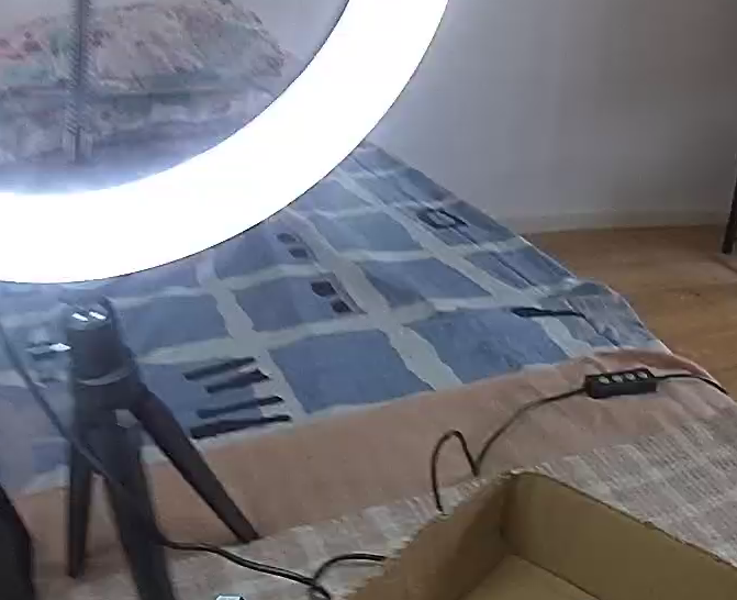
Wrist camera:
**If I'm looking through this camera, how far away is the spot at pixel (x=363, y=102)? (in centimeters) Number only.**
24.0

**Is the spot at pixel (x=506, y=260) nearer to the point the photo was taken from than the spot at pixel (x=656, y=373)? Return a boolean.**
false

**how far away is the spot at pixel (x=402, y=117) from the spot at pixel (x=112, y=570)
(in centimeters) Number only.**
137.2

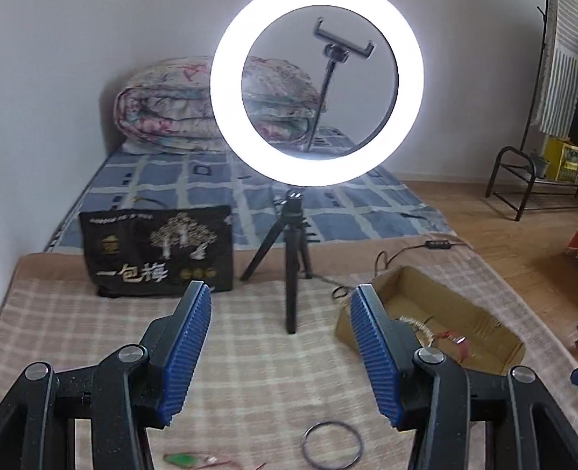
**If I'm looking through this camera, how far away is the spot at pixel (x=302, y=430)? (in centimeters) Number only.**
34.0

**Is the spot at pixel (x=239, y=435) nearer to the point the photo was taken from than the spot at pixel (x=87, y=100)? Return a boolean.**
true

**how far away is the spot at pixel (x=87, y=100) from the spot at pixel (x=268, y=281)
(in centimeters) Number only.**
75.4

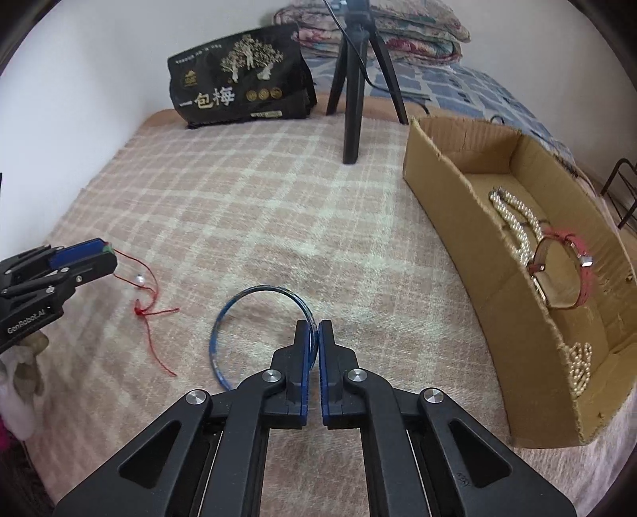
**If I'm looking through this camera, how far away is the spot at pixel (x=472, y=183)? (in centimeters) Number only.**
20.0

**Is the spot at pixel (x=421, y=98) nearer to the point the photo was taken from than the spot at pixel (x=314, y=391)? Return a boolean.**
false

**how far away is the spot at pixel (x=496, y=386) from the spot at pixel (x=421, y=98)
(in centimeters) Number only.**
52.4

